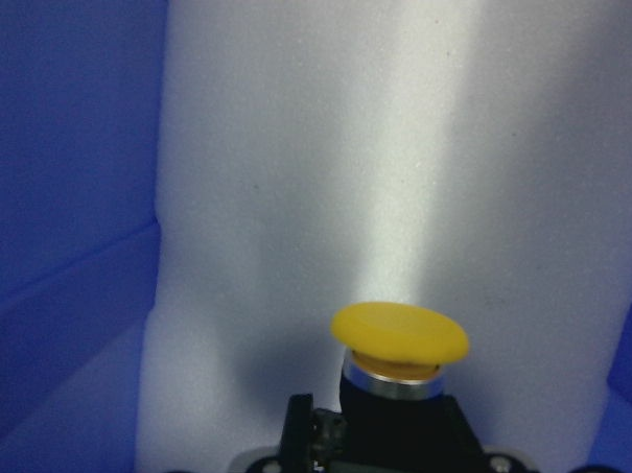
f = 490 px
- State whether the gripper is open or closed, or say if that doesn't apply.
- Doesn't apply; no jaws are visible
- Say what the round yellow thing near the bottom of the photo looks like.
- A yellow suction cup
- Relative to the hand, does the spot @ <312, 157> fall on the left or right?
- My answer: left.
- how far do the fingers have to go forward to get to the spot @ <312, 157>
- The spot @ <312, 157>: 0.6 inches.
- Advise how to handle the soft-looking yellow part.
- Press it gently and squarely against smooth surfaces, and keep it away from sharp edges.
